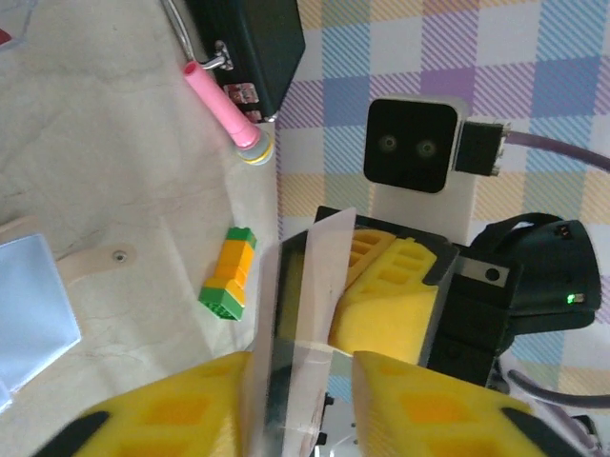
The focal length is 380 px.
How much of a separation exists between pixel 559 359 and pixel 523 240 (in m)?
0.62

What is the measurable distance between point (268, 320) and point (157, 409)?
25 mm

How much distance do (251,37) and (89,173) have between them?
245 mm

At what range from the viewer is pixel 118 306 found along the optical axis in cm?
33.1

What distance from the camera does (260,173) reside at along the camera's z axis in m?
0.62

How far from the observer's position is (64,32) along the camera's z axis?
27.1 centimetres

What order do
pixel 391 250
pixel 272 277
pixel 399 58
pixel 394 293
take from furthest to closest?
pixel 399 58, pixel 391 250, pixel 394 293, pixel 272 277

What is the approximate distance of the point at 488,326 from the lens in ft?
0.55

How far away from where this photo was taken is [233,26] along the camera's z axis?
41.2 cm

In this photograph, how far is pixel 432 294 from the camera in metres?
0.12

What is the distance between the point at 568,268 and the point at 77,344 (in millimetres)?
343

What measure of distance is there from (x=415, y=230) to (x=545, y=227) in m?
0.12

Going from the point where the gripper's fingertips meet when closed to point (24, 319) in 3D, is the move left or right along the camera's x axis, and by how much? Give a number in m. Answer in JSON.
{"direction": "left", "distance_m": 0.179}

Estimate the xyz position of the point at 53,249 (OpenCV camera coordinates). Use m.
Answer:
(-0.179, 0.015, 0.269)

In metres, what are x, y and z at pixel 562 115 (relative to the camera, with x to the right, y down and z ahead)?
(0.428, -0.186, 0.603)

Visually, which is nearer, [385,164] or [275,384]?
[275,384]

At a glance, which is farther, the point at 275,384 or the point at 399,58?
the point at 399,58

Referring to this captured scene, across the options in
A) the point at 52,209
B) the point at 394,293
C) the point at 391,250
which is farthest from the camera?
the point at 52,209

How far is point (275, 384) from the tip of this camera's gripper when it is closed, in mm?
16

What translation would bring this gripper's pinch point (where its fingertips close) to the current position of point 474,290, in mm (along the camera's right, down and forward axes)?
(81, -6, 82)

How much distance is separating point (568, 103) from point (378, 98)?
1.953 feet

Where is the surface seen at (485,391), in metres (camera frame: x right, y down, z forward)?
(0.034, 0.030, 0.068)

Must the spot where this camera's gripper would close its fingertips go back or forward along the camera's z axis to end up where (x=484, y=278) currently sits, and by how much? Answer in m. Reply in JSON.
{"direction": "forward", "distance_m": 0.080}

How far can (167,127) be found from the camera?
1.271 ft

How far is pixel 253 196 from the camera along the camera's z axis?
59.7 cm

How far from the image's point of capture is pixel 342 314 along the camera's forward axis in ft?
0.37

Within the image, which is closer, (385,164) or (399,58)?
(385,164)
